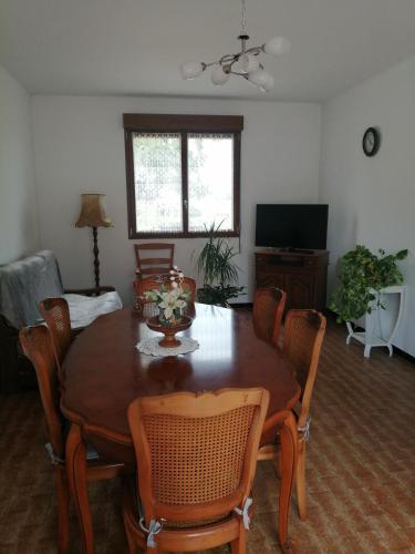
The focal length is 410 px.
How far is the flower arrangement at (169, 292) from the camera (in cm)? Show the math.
Opposite edges: (173, 266), (173, 323)
True size ≈ 28.8 cm
Apparent size = 323 − 266 = 57 px
Depth = focal length × true size / apparent size = 410 × 28.8 / 57 = 207.2 cm
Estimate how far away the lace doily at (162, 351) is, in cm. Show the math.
Opposite edges: (135, 347), (199, 347)
True size ≈ 32.6 cm
Apparent size = 199 − 135 = 64 px
Depth = focal length × true size / apparent size = 410 × 32.6 / 64 = 208.8 cm
